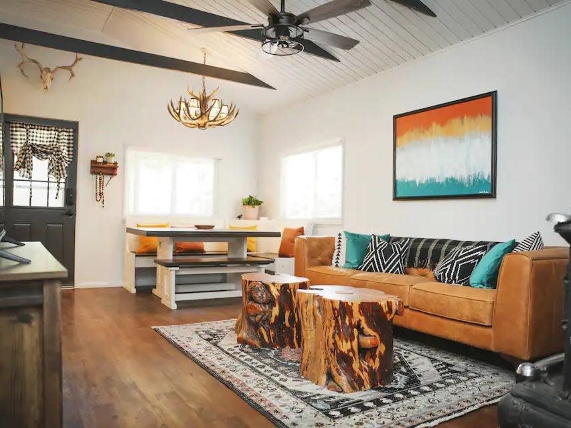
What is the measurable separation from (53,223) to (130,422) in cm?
460

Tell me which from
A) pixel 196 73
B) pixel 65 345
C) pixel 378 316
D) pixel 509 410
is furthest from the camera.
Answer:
pixel 196 73

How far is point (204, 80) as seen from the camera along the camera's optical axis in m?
6.94

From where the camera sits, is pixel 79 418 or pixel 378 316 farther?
pixel 378 316

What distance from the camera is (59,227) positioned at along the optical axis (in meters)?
5.96

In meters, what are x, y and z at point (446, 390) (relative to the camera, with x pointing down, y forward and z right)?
(0.96, 2.46, 0.87)

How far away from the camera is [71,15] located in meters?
5.52

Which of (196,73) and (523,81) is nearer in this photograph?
(523,81)

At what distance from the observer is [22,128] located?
577 cm

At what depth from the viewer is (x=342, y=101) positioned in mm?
5672

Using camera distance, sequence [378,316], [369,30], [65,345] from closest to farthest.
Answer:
[378,316] < [65,345] < [369,30]

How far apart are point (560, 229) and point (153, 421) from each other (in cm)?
193

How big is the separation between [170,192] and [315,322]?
187 inches

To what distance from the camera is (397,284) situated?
11.6 feet

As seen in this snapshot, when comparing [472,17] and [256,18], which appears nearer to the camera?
[472,17]

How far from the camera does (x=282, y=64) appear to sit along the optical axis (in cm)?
562

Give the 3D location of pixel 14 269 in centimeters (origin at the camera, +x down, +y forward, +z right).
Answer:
(17, 142, -85)

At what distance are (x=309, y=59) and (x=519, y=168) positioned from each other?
2694 millimetres

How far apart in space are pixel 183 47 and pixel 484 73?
3.77 m

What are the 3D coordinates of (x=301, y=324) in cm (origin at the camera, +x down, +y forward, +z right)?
(68, 280, 10)

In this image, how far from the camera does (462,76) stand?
419 centimetres

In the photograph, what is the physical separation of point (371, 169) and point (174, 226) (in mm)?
2924

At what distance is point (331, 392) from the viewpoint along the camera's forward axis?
7.92 feet
